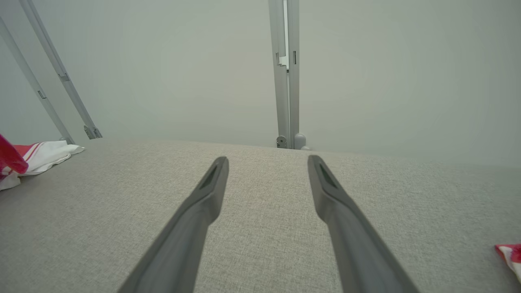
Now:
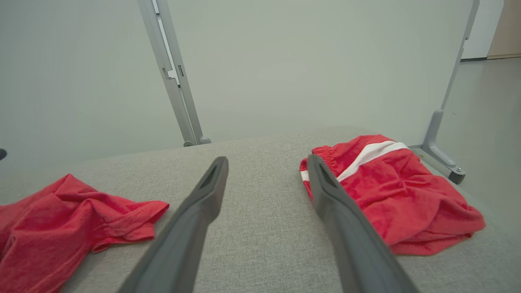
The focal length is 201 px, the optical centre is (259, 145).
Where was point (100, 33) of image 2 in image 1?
[221, 10]
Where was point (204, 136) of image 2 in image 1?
[300, 134]
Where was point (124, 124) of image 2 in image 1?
[225, 108]
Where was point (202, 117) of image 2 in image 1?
[303, 113]
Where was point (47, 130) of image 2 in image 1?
[161, 101]
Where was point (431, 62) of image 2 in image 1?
out of view
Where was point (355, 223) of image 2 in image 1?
on the gripper
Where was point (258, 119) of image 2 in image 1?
[372, 127]
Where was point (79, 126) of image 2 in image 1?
[187, 102]
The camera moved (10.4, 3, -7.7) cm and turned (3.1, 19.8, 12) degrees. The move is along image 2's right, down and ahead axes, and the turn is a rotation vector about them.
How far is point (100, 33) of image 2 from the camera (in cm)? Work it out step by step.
Match in image 1: (221, 10)
Lens distortion: too large to triangulate
Depth ~ 57.2 cm
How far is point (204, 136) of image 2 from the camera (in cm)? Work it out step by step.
Match in image 1: (300, 134)
Lens distortion: small
Corrected for the turn = (300, 134) rotated by (-3.1, -19.8, -12) degrees = (228, 144)
Shift in x = 228 - 204 = 24 px
Pixels from centre = 228 - 259 = -31 px
Depth = (focal length * move right - pixels from centre * move ahead) / shift = (201 * 10.4 - (-31) * (-7.7)) / 24 = (2090.4 - 238.7) / 24 = 1851.7 / 24 = 77.2 cm
